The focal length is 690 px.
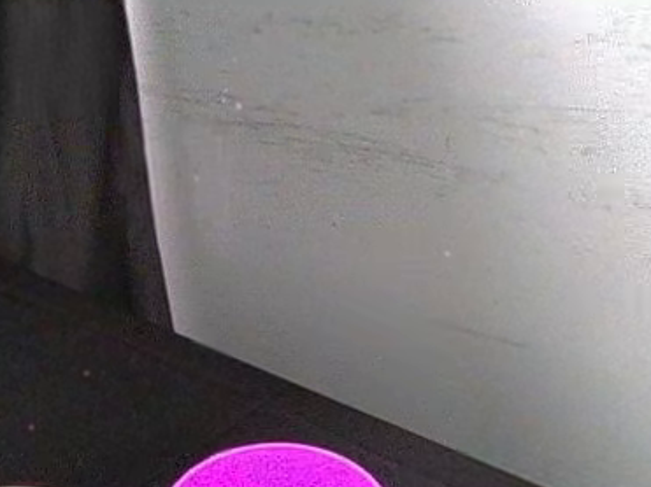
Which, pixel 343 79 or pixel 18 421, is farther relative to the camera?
pixel 343 79

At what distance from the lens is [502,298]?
81.4 cm

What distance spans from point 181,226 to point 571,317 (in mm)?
598

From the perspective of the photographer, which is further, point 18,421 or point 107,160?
point 107,160

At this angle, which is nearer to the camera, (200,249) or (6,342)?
(6,342)

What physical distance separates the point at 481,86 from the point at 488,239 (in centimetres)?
16.4

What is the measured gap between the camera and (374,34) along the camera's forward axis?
818 millimetres

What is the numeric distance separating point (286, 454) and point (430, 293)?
725 millimetres

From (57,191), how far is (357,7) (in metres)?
0.506

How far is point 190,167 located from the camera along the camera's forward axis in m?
1.049

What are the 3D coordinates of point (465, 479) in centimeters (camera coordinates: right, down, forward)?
(10.2, 17.3, 50.6)

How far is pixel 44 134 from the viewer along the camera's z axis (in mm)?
974

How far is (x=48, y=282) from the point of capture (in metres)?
0.810

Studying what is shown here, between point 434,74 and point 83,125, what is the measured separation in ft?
1.662

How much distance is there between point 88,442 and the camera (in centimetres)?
52.4

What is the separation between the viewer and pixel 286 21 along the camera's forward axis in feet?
2.893

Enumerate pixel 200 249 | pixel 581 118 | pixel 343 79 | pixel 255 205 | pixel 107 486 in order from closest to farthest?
pixel 107 486
pixel 581 118
pixel 343 79
pixel 255 205
pixel 200 249

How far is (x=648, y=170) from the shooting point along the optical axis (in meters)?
0.699

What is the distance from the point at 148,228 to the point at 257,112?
0.770ft

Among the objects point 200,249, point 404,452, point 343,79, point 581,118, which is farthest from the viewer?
point 200,249

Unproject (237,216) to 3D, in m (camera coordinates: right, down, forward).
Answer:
(-0.130, -0.039, 1.019)

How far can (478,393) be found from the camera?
2.843 ft

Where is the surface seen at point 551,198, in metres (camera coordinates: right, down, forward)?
(0.229, -0.044, 0.756)
